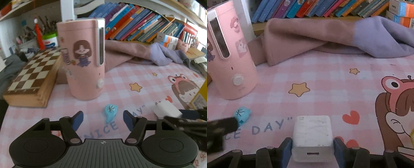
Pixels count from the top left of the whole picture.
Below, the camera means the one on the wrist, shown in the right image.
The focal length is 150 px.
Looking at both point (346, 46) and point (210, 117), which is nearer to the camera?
point (210, 117)

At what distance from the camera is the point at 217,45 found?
18.8 cm

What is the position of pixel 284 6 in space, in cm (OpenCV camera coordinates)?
(-7.7, -23.4, 42.3)

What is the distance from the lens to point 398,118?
0.199 m

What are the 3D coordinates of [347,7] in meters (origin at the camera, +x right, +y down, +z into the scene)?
(0.107, -0.229, 0.410)

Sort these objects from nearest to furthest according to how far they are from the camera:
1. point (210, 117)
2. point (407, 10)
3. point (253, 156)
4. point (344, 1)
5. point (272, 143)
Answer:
point (253, 156), point (272, 143), point (210, 117), point (407, 10), point (344, 1)

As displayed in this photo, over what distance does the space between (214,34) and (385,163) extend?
0.768ft

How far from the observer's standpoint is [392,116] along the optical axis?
0.202 m

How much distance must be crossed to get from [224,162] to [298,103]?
0.173 metres

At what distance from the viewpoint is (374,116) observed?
20.7cm

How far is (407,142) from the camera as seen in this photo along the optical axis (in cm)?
16.7

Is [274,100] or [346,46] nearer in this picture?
[274,100]

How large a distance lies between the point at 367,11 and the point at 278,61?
0.305 m

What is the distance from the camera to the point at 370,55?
0.327 metres

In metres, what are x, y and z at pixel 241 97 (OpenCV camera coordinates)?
(-0.124, 0.022, 0.261)

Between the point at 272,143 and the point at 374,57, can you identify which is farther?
the point at 374,57

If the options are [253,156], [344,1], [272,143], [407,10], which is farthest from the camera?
[344,1]

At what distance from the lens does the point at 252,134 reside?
0.660 feet

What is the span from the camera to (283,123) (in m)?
0.211

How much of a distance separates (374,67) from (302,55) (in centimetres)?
15.8

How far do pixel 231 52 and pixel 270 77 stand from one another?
101 mm

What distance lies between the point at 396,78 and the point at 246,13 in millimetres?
394

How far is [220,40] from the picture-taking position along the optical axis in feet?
0.620
